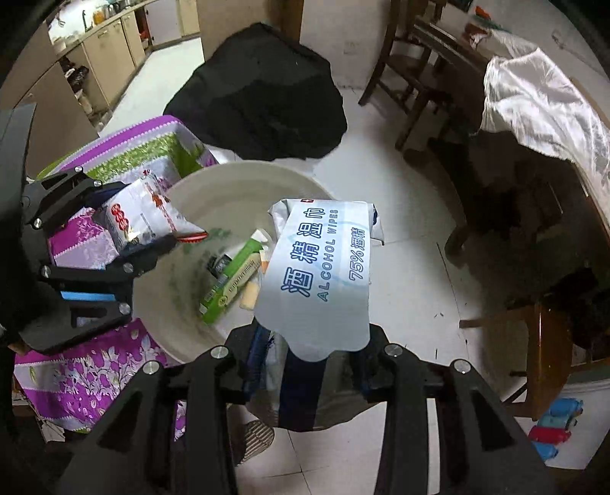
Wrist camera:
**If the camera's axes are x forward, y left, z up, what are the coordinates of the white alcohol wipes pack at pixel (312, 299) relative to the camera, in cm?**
(9.8, -0.2, -2.1)

